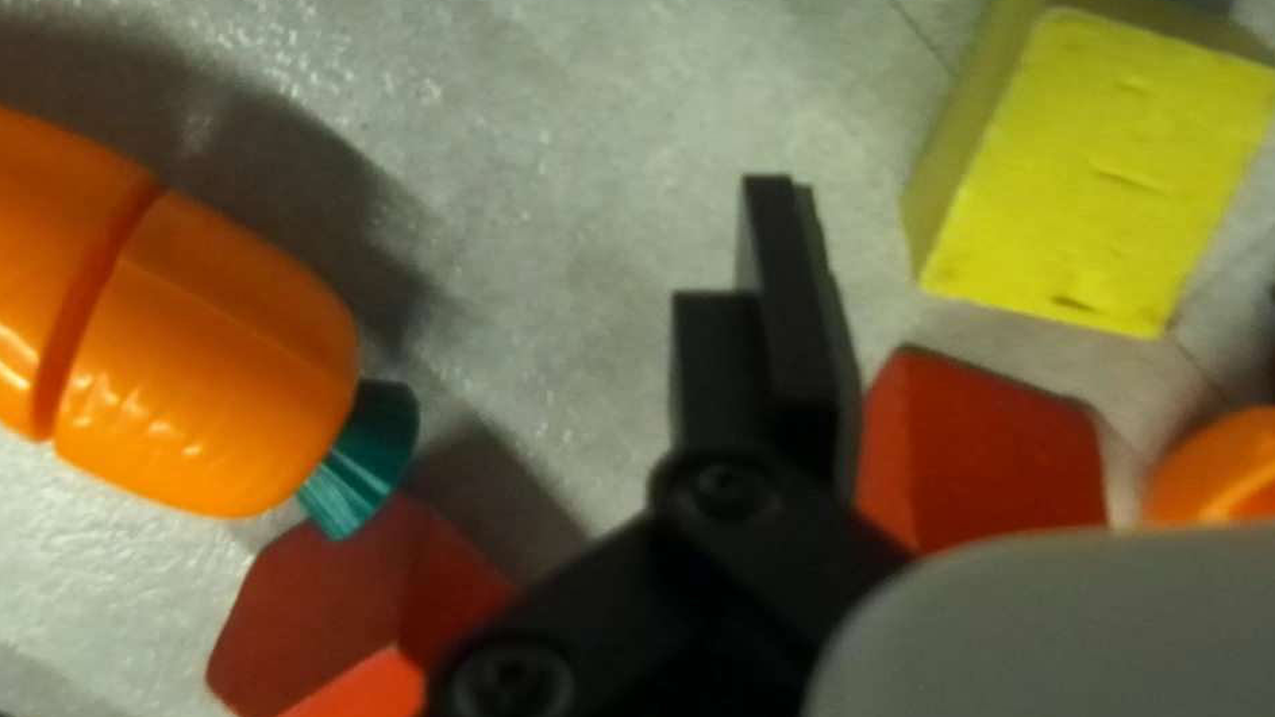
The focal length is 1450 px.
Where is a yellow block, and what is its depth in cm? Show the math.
Location: (1120, 91)
Edges: (951, 97), (1219, 220)
Span in pixels = sqrt((1219 - 951)^2 + (220 - 97)^2) = 295 px
Actual span ≈ 3.7 cm
Depth = focal length * actual span / span in pixels = 1450 * 3.7 / 295 = 18.2 cm
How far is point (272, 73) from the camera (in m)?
0.183
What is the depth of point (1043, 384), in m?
0.232
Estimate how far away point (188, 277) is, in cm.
16.3
